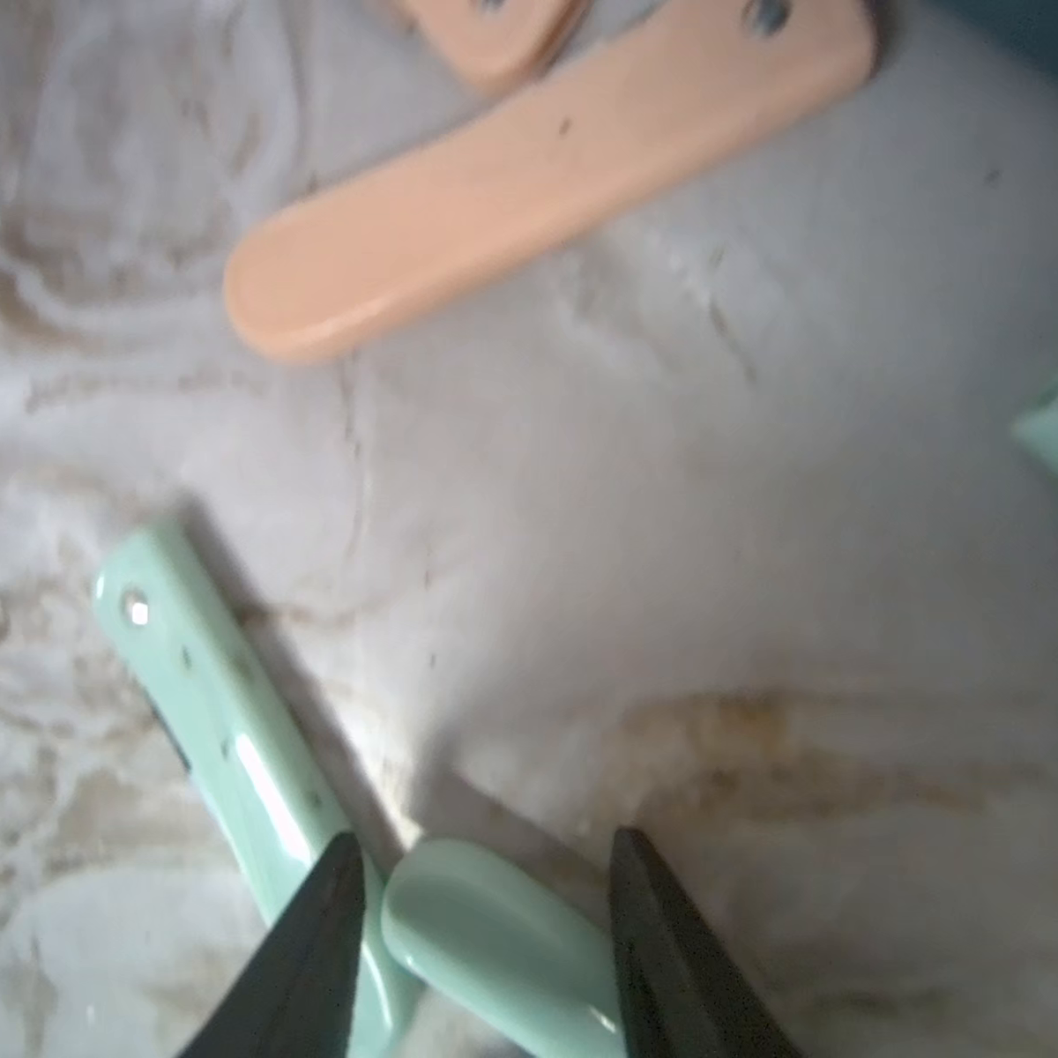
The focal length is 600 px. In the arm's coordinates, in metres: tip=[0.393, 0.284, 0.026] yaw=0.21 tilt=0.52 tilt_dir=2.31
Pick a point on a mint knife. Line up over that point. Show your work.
Mint knife: at (481, 933)
Where the gripper would land: (504, 843)
Offset right in the image ≈ -0.002 m
Offset up in the image ≈ -0.011 m
Image right, in the arm's axes = (cos(yaw), sin(yaw)) = (cos(0.21), sin(0.21)) = (0.978, 0.208)
Image up, in the arm's axes = (-sin(yaw), cos(yaw)) = (-0.208, 0.978)
Move = offset right · image right + offset up · image up = -0.002 · (0.978, 0.208) + (-0.011) · (-0.208, 0.978) = (0.000, -0.011) m
Target = tip + move = (0.393, 0.284) + (0.000, -0.011) = (0.393, 0.273) m
Distance to move = √(0.000² + (-0.011)²) = 0.011 m
Lined up to begin with (within 0.02 m)? 0.011 < 0.02, so yes
